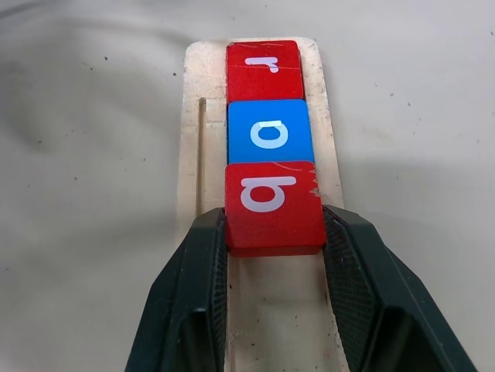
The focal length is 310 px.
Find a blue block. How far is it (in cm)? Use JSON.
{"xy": [268, 131], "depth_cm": 10.9}
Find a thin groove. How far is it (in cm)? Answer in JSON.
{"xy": [202, 112], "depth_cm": 13.0}
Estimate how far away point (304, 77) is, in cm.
13.4
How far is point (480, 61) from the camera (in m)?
0.15
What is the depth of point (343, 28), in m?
0.16
